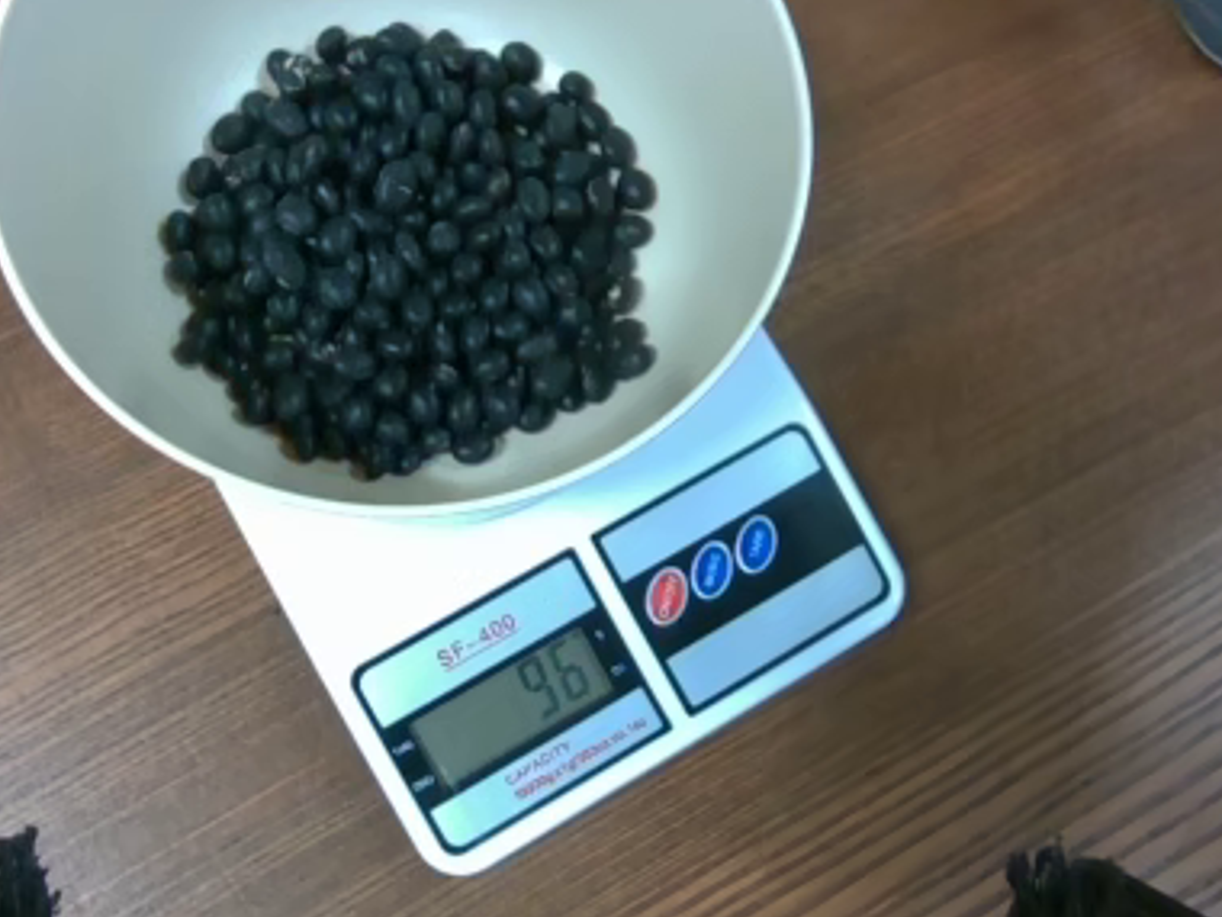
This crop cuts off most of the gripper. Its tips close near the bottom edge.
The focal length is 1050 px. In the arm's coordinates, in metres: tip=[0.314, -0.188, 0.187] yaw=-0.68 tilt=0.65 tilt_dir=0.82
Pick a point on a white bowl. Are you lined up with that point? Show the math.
White bowl: pixel (130, 37)
Spot straight below the gripper: (517, 790)
Gap right in the image ~ -0.093 m
Gap up in the image ~ 0.173 m
Image right, in the arm's axes = (cos(yaw), sin(yaw)) = (cos(-0.68), sin(-0.68)) = (0.778, -0.629)
Image up, in the arm's axes = (-sin(yaw), cos(yaw)) = (0.629, 0.778)
Move = gap right * image right + gap up * image up = -0.093 * (0.778, -0.629) + 0.173 * (0.629, 0.778) = (0.036, 0.193) m
Goal = tip + move = (0.314, -0.188) + (0.036, 0.193) = (0.350, 0.005) m
Length of the move = sqrt(0.036**2 + 0.193**2) = 0.196 m
Lined up (within 0.02 m)? 0.196 >= 0.02, so no
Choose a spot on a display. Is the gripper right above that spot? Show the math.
Display: pixel (551, 686)
Spot straight below the gripper: (517, 790)
Gap right in the image ~ 0.008 m
Gap up in the image ~ 0.026 m
Image right, in the arm's axes = (cos(yaw), sin(yaw)) = (cos(-0.68), sin(-0.68)) = (0.778, -0.629)
Image up, in the arm's axes = (-sin(yaw), cos(yaw)) = (0.629, 0.778)
Move = gap right * image right + gap up * image up = 0.008 * (0.778, -0.629) + 0.026 * (0.629, 0.778) = (0.023, 0.015) m
Goal = tip + move = (0.314, -0.188) + (0.023, 0.015) = (0.337, -0.173) m
Length of the move = sqrt(0.023**2 + 0.015**2) = 0.027 m
Lined up (within 0.02 m)? 0.027 >= 0.02, so no
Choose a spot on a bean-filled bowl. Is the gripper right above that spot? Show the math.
Bean-filled bowl: pixel (387, 342)
Spot straight below the gripper: (517, 790)
Gap right in the image ~ -0.034 m
Gap up in the image ~ 0.107 m
Image right, in the arm's axes = (cos(yaw), sin(yaw)) = (cos(-0.68), sin(-0.68)) = (0.778, -0.629)
Image up, in the arm's axes = (-sin(yaw), cos(yaw)) = (0.629, 0.778)
Move = gap right * image right + gap up * image up = -0.034 * (0.778, -0.629) + 0.107 * (0.629, 0.778) = (0.041, 0.105) m
Goal = tip + move = (0.314, -0.188) + (0.041, 0.105) = (0.355, -0.083) m
Length of the move = sqrt(0.041**2 + 0.105**2) = 0.113 m
Lined up (within 0.02 m)? 0.113 >= 0.02, so no
